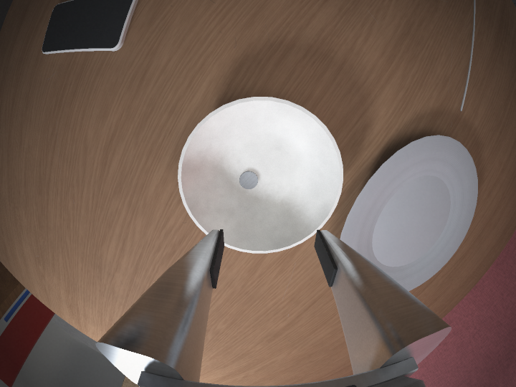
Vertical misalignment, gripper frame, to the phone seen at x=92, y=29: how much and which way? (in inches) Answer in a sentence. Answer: In tool coordinates, the vertical delta from the gripper's pointing axis to the phone seen at x=92, y=29 is 7.3 in up.
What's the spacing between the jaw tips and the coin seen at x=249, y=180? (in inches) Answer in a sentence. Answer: The gap from the gripper tips to the coin seen at x=249, y=180 is around 3.4 in.
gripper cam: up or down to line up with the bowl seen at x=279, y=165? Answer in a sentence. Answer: From the wrist cam's viewpoint, getting the tool on the bowl seen at x=279, y=165 means going up.
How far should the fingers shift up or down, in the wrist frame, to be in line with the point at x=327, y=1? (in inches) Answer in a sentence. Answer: From the hand camera's perspective, the point at x=327, y=1 is offset from the gripper centerline by 7.5 in up.
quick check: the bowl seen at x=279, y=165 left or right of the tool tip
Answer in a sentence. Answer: The bowl seen at x=279, y=165 lies to the gripper's right.
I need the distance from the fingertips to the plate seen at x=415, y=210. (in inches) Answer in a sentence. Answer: Distance from the claw tips to the plate seen at x=415, y=210 is estimated at 8.5 in.
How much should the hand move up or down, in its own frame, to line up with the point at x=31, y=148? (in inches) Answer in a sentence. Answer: In the wrist view, the vertical jog that puts the tool tip in line with the point at x=31, y=148 is 2.5 in up.
